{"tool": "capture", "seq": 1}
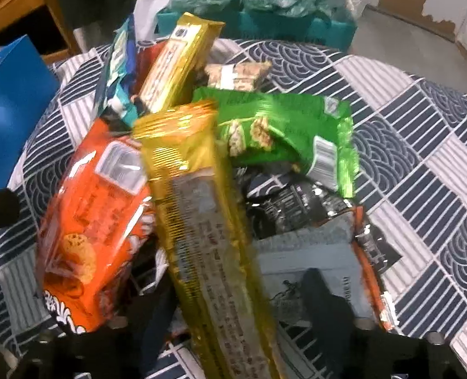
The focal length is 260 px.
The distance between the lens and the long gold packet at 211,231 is 0.092m.
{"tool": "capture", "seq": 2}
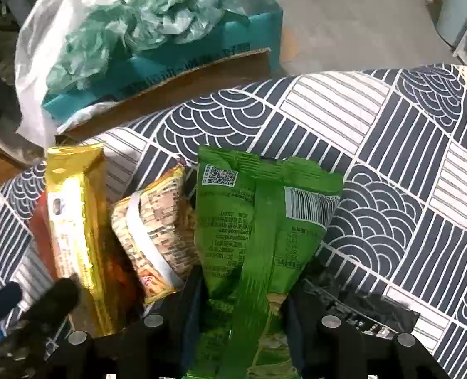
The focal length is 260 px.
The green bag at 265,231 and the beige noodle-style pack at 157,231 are 0.073m apart.
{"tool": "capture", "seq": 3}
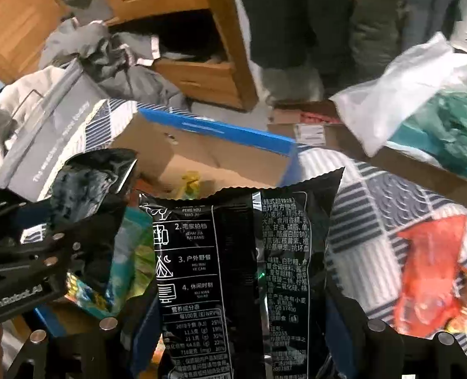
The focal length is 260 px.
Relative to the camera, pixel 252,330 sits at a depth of 0.089m.
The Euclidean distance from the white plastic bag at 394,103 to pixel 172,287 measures 0.393m.
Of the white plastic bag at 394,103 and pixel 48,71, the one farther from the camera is pixel 48,71.
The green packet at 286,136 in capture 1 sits 0.156m from the camera.
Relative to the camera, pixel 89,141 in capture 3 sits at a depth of 0.492m.
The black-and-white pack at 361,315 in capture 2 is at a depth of 0.130m.
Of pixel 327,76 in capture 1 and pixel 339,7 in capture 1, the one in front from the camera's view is pixel 327,76 in capture 1.
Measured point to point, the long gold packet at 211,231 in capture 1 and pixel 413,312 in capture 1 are 0.184m apart.
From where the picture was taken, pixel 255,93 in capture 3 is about 0.830m away.
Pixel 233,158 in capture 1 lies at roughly 0.171m from the camera.
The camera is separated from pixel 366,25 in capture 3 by 0.289m.
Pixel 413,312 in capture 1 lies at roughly 0.152m from the camera.
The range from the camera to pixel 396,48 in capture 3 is 0.304m.
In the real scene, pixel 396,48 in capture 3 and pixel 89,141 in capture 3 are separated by 0.612m, point to point.
